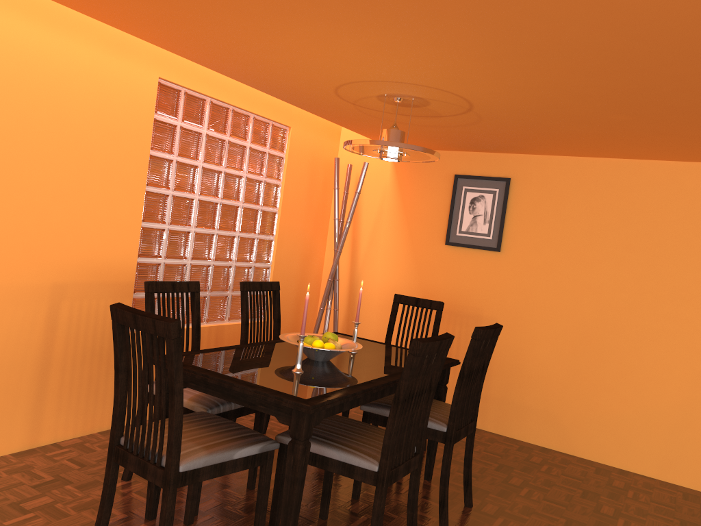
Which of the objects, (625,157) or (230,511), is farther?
(625,157)

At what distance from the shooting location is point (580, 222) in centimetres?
352

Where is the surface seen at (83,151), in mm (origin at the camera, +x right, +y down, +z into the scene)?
(-1152, -483, 2617)

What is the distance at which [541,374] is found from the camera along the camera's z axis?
3601mm

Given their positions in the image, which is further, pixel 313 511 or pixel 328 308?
pixel 328 308

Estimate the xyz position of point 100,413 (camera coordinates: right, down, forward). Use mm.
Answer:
(-1186, 714, 2886)

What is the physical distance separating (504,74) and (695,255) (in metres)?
1.79

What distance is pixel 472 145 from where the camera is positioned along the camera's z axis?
11.9 feet

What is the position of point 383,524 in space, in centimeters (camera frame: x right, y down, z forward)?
(13, 101, 234)

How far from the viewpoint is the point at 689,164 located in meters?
3.25

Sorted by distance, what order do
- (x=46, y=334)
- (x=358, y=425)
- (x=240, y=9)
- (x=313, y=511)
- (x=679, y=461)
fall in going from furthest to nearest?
(x=679, y=461) > (x=46, y=334) > (x=313, y=511) > (x=358, y=425) > (x=240, y=9)

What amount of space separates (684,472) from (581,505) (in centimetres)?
84

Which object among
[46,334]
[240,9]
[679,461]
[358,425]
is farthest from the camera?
[679,461]

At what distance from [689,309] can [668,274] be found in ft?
0.67

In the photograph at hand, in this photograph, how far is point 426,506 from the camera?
8.36ft

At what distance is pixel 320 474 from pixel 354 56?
179 centimetres

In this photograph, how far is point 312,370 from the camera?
7.27 feet

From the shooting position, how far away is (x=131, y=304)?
295 cm

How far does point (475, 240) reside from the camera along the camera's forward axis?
12.5 ft

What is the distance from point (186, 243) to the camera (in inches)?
127

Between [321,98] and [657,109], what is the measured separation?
1.45 meters

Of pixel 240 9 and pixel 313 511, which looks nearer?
pixel 240 9

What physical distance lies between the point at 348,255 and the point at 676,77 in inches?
104
